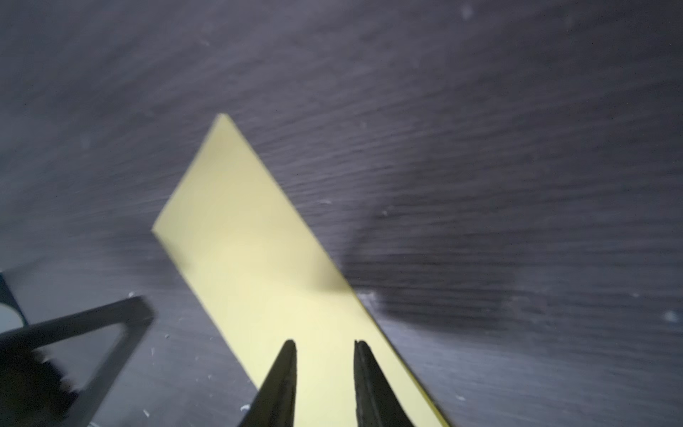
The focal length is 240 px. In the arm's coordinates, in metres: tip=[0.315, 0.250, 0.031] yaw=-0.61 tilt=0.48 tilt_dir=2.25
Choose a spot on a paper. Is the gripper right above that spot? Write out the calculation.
Paper: at (269, 285)
Going straight down, the gripper lands at: (346, 314)
Offset right in the picture ≈ -0.045 m
Offset up in the picture ≈ 0.003 m
Picture right, in the arm's axes = (cos(yaw), sin(yaw)) = (cos(-0.61), sin(-0.61)) = (0.820, -0.573)
Picture up, in the arm's axes = (-sin(yaw), cos(yaw)) = (0.573, 0.820)
Move = offset right × picture right + offset up × picture up = -0.045 × (0.820, -0.573) + 0.003 × (0.573, 0.820) = (-0.035, 0.028) m
New position = tip + move = (0.315, 0.250) + (-0.035, 0.028) = (0.280, 0.278) m
Distance to move = √((-0.035)² + 0.028²) = 0.045 m
Lined up (within 0.02 m)? 0.045 ≥ 0.02, so no
